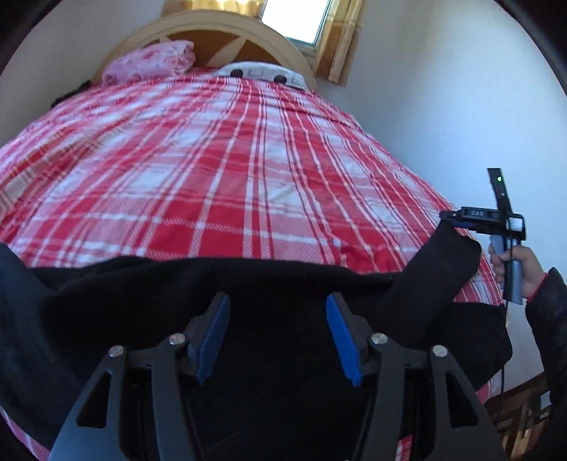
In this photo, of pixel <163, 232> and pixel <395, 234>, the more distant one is pixel <395, 234>.
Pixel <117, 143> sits 28.8 centimeters from the camera.
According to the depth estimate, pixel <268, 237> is 19.0 centimeters from the camera.
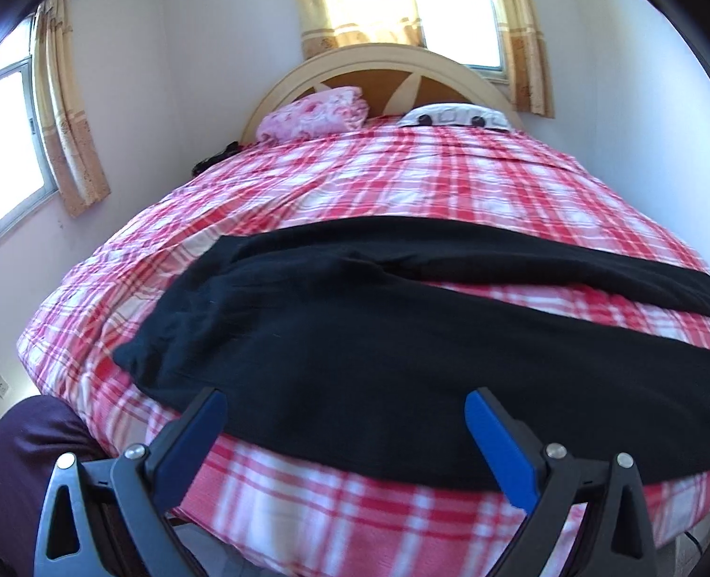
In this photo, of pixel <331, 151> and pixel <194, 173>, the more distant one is pixel <194, 173>.
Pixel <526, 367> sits 16.0 centimeters from the camera.
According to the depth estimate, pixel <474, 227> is 29.7 centimeters from the camera.
